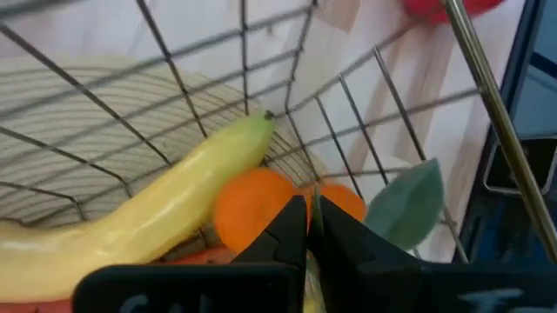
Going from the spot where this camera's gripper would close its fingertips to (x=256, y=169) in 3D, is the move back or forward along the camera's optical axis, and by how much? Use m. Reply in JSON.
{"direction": "forward", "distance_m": 0.046}

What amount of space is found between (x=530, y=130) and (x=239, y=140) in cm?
25.2

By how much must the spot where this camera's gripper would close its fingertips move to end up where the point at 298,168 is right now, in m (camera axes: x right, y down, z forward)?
(0.002, -0.013, 0.090)

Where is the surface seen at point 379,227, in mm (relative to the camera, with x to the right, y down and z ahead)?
(38, 27, 110)

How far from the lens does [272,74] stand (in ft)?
0.655

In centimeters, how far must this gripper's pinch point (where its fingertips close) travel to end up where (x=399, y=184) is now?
3.8

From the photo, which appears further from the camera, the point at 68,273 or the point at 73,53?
the point at 73,53

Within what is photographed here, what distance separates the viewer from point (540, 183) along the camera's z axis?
185 millimetres

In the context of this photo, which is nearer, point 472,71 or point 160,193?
point 472,71

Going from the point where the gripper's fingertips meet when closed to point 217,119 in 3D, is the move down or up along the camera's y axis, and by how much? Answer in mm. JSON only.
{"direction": "up", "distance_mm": 46}

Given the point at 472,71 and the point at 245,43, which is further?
the point at 245,43

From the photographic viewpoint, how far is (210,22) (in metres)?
0.192

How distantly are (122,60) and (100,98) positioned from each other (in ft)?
0.092

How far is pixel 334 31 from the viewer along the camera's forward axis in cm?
21.1

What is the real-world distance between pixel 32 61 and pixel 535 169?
33.1 cm

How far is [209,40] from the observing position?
191 millimetres

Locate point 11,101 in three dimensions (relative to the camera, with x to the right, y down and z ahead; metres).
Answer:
(-0.159, -0.034, 0.164)

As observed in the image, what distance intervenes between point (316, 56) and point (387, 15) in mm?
71

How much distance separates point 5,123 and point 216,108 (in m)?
0.121

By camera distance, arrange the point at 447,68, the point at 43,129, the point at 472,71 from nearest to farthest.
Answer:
the point at 472,71
the point at 43,129
the point at 447,68

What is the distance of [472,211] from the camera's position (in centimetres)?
22.6

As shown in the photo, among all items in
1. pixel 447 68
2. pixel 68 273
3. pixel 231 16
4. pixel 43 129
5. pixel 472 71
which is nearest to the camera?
pixel 472 71

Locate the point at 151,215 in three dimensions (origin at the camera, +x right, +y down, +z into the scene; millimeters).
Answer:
(-65, 28, 141)

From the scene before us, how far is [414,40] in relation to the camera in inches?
8.84

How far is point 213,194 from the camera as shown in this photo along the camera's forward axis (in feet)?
0.495

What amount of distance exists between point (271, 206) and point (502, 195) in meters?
0.182

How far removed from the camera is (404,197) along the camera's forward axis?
0.359 feet
